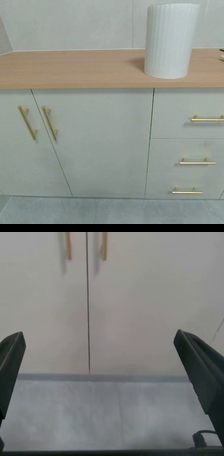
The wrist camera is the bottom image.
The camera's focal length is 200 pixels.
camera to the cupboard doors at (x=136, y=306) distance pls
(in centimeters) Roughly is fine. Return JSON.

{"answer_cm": 62}

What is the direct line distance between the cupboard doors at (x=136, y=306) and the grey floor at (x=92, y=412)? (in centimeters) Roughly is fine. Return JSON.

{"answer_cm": 47}

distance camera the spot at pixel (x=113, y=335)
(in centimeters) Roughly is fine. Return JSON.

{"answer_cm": 70}

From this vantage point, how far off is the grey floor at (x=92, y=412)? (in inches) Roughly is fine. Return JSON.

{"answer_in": 33}

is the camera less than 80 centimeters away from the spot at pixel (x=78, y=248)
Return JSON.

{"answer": true}

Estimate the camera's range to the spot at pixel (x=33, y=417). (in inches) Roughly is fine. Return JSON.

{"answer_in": 31}

